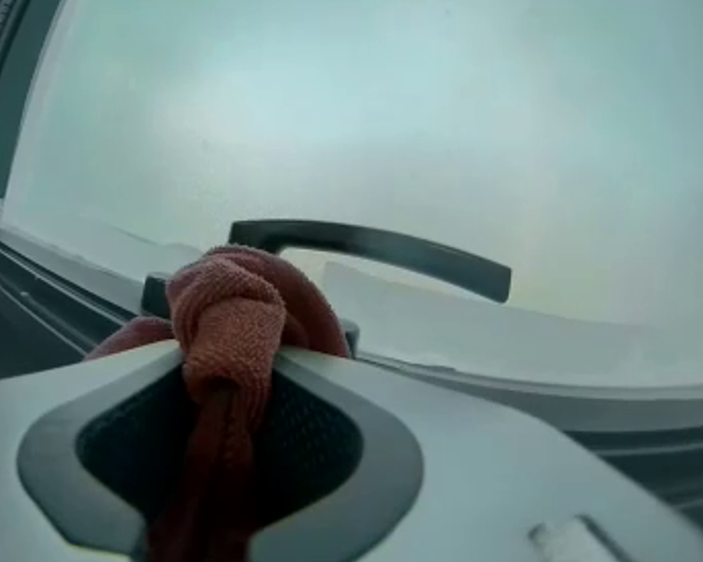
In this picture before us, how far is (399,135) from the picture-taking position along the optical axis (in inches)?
6.45

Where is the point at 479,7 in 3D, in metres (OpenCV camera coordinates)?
(0.094, -0.155, 0.150)

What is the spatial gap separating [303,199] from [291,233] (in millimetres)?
42

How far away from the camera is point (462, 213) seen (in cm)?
16.4

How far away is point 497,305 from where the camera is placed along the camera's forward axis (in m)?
0.166

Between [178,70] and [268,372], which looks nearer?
[268,372]

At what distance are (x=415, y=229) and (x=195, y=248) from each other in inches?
5.12

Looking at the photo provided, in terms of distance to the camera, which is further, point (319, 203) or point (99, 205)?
point (99, 205)

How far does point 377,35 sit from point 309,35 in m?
0.045

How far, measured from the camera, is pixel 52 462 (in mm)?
34

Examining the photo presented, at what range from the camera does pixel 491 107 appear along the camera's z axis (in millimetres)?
157

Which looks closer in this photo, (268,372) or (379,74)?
(268,372)

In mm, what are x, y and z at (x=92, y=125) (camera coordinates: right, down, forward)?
(-229, -135, 188)

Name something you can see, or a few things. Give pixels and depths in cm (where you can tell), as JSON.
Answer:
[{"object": "black window handle", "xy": [379, 250]}, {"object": "bunched red-brown cloth", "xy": [231, 313], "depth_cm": 8.8}]

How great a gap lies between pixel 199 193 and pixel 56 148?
21.1 cm

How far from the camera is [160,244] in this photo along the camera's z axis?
184mm

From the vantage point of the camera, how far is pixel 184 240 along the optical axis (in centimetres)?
18.2

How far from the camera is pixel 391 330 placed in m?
0.172
